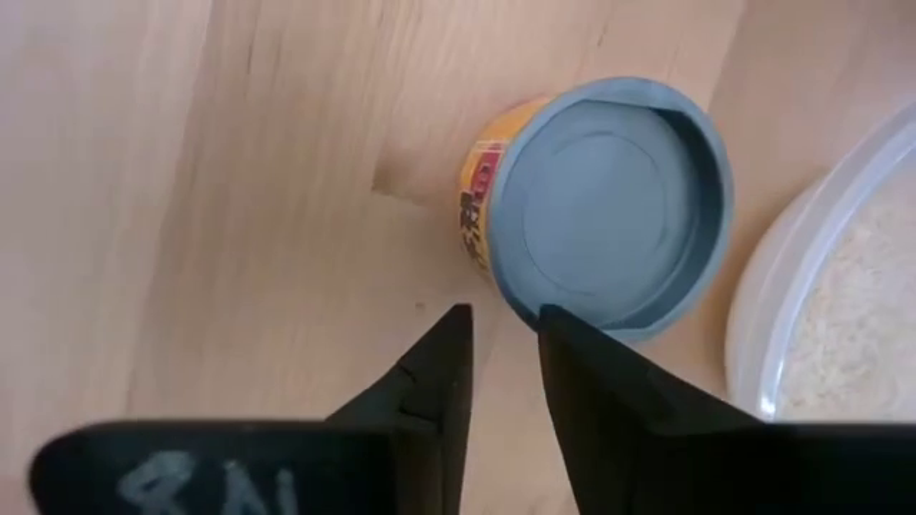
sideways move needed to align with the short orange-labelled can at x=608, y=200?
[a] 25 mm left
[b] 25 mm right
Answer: b
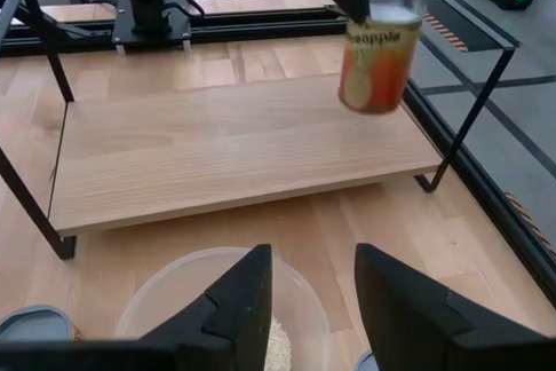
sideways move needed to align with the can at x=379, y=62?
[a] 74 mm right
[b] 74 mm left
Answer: a
